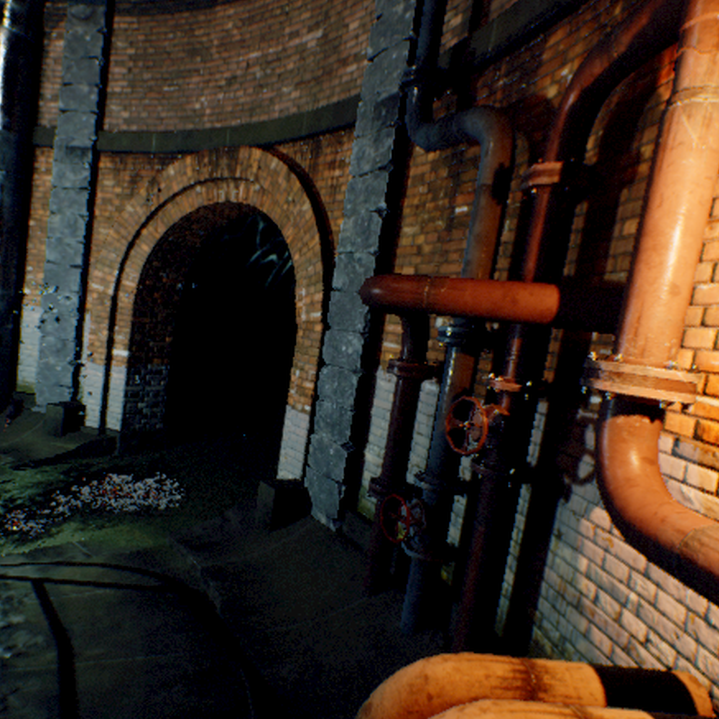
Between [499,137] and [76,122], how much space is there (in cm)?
710

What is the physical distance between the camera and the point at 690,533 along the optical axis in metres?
1.67

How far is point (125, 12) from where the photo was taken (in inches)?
311

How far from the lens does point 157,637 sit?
3.74 meters

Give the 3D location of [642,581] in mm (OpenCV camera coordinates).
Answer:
(1233, 987, 2404)

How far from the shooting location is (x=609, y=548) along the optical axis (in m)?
2.63

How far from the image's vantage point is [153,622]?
12.8 ft

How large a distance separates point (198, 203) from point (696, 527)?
23.9ft

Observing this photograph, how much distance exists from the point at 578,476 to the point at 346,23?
557 cm

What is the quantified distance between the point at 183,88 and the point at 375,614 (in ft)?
24.3

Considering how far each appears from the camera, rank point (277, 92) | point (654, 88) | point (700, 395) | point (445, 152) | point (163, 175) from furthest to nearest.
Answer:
1. point (163, 175)
2. point (277, 92)
3. point (445, 152)
4. point (654, 88)
5. point (700, 395)

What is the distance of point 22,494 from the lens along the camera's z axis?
605 cm

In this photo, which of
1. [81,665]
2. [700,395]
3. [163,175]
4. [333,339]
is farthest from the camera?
[163,175]

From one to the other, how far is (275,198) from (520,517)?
5.02 meters

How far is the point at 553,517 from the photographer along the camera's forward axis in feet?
10.1

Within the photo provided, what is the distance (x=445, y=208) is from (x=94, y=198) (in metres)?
6.07

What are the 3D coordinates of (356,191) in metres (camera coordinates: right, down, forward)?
(-0.07, -1.69, 5.46)

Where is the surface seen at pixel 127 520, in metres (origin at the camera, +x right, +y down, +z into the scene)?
(-2.87, 1.99, 6.14)

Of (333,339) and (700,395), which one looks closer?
(700,395)

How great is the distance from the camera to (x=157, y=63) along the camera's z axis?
7.78 m

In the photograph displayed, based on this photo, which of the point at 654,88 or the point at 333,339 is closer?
the point at 654,88

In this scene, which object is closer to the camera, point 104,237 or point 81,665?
point 81,665

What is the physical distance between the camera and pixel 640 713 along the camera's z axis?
168cm
